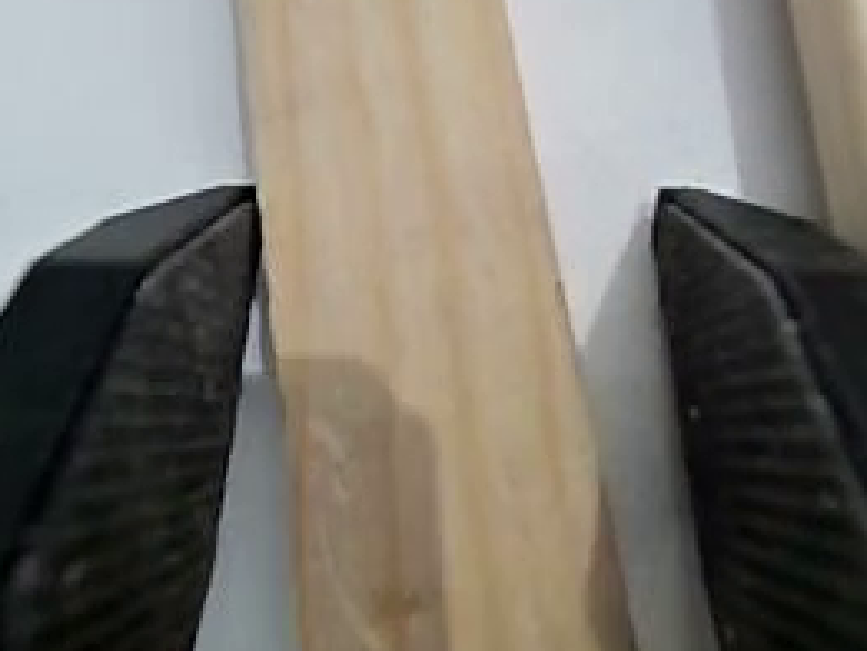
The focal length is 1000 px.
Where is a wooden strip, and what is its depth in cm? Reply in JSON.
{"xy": [463, 642], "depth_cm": 8.3}
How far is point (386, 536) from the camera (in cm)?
8.5
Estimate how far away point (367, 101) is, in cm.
10.2
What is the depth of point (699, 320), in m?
0.09
